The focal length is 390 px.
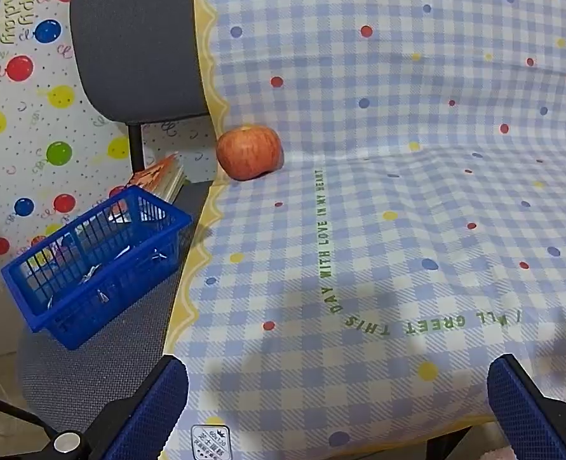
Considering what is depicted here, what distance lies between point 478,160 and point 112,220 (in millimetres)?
448

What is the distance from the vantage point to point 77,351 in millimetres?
306

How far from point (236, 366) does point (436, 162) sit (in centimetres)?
34.8

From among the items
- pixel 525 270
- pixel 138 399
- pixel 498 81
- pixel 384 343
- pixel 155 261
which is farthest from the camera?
pixel 498 81

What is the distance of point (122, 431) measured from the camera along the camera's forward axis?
0.07 meters

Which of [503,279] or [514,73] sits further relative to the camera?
[514,73]

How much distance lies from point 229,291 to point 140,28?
1.168 ft

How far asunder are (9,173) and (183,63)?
39.0cm

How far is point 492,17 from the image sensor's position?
1.375 ft

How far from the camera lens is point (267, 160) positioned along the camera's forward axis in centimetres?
48.2

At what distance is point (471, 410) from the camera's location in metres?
0.26

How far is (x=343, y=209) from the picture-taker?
0.41m

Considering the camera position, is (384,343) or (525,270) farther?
(525,270)

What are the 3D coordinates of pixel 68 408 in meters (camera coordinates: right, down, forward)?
(-0.184, 0.142, 0.267)

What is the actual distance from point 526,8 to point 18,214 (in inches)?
35.38

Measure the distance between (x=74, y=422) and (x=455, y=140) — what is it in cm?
56.7

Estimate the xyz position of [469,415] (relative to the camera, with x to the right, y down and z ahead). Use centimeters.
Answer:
(14.4, 14.7, 26.0)

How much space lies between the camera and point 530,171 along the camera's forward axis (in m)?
0.44

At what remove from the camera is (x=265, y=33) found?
1.440ft

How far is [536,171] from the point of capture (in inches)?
17.46

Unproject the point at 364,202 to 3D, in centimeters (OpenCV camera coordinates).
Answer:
(8.5, -2.9, 40.5)

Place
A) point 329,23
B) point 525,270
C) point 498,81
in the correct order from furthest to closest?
point 498,81
point 329,23
point 525,270
